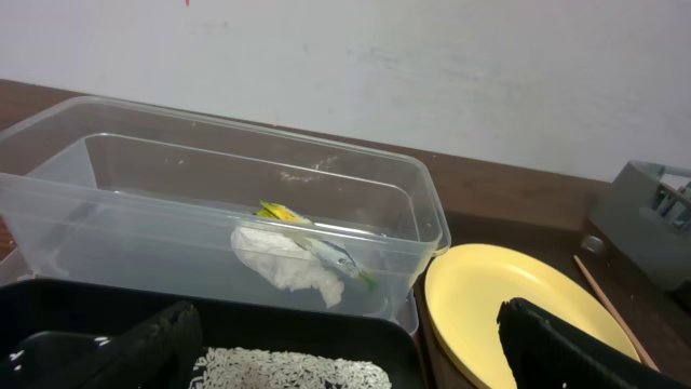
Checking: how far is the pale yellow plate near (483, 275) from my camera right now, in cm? The pale yellow plate sits about 36.8 cm away.
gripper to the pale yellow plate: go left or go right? It's right for the pale yellow plate.
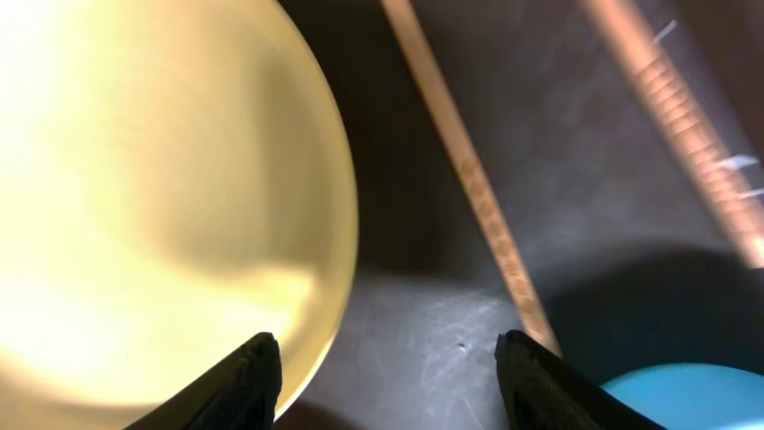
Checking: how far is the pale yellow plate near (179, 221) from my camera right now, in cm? The pale yellow plate sits about 13.6 cm away.
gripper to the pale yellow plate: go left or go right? It's left for the pale yellow plate.
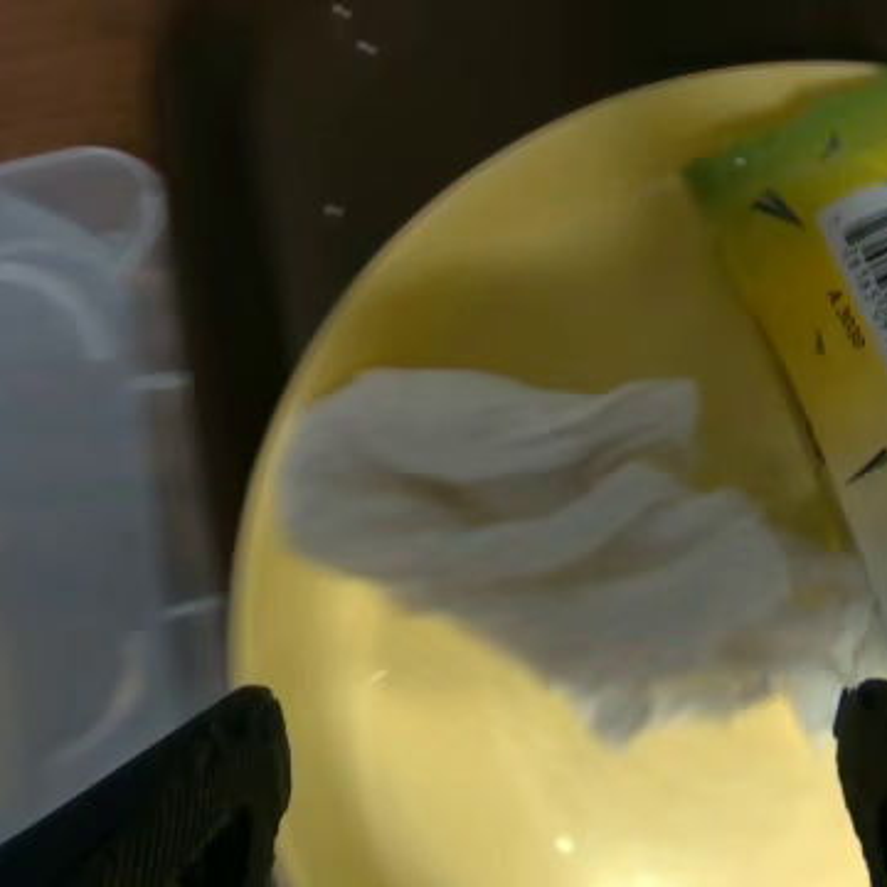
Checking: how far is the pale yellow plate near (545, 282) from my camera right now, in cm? The pale yellow plate sits about 13.7 cm away.
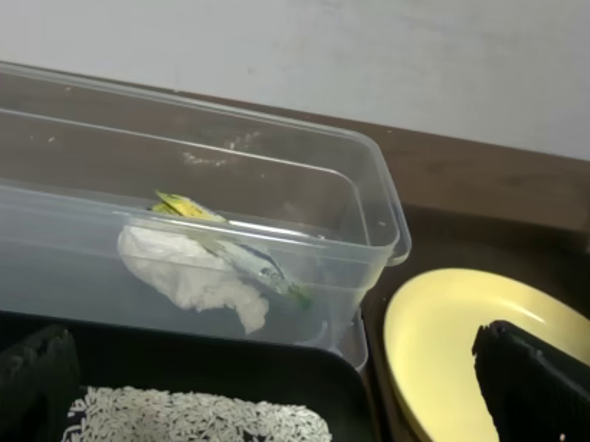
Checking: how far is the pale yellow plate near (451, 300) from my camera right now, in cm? The pale yellow plate sits about 35.7 cm away.
